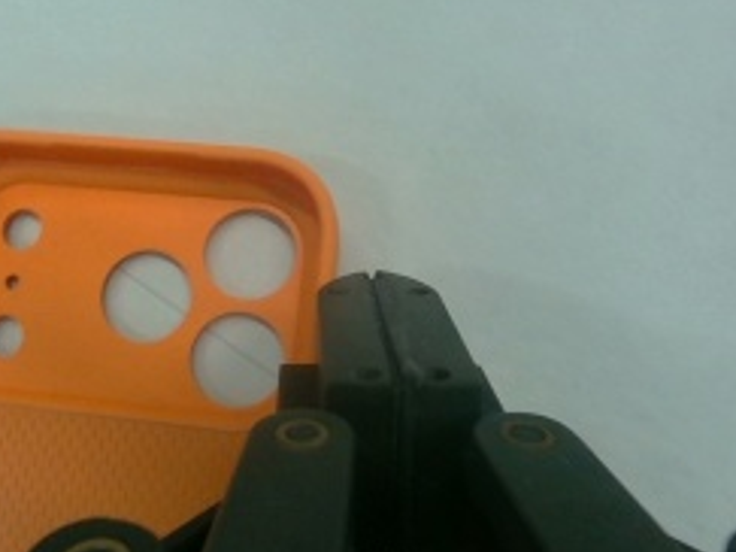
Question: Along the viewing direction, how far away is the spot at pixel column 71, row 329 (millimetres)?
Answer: 118 millimetres

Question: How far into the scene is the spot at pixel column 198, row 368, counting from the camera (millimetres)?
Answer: 118 millimetres

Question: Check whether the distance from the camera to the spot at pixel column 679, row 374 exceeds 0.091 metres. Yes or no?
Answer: yes

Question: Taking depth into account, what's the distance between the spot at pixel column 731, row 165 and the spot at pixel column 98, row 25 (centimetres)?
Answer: 12.5 centimetres

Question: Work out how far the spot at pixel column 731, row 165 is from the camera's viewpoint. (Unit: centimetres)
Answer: 12.7 centimetres

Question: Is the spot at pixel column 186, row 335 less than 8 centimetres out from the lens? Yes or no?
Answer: no

